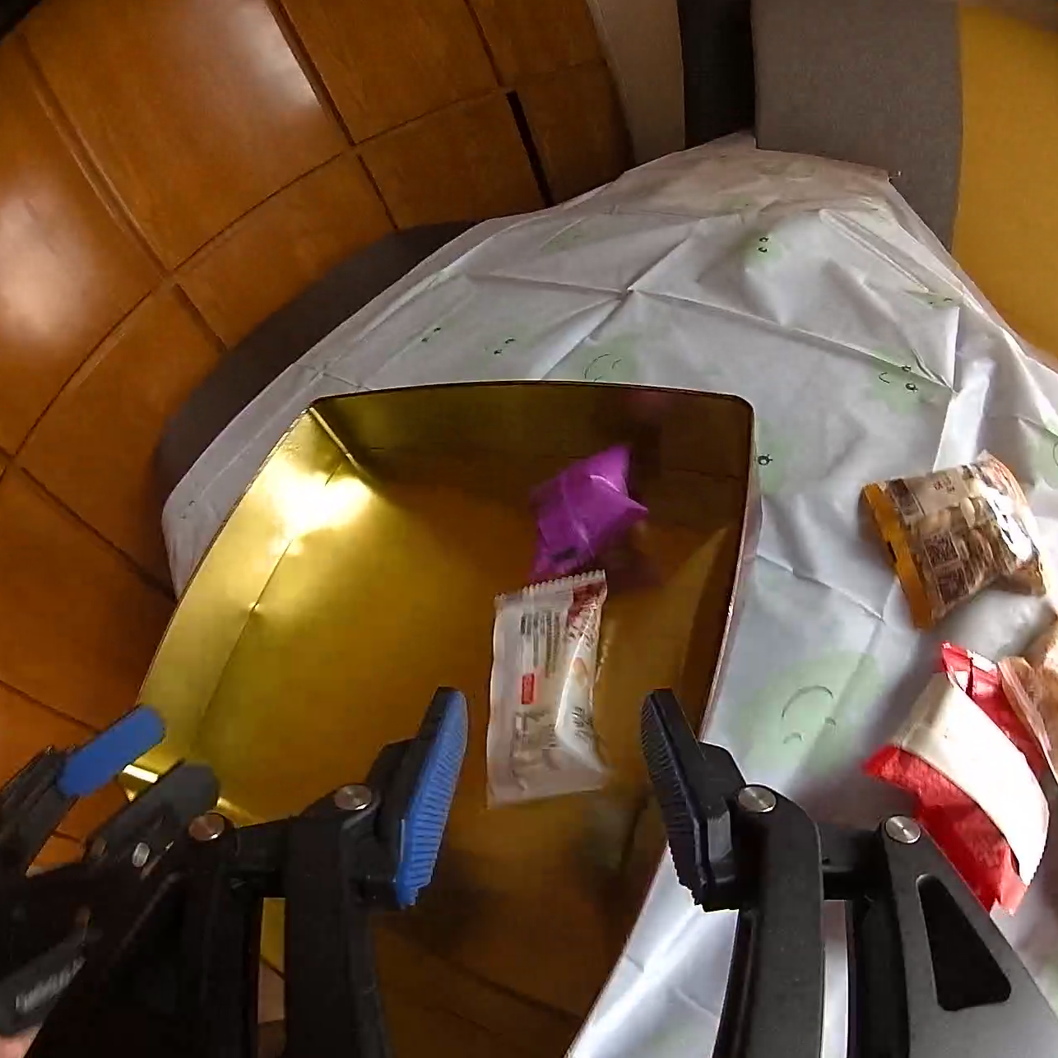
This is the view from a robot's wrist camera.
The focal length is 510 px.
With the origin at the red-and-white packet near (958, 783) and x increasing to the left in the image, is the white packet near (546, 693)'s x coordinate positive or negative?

positive

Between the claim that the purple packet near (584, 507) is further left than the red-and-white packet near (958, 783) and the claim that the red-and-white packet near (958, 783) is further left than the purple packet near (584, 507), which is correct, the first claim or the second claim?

the first claim

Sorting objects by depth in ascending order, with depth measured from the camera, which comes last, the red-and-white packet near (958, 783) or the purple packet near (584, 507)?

the purple packet

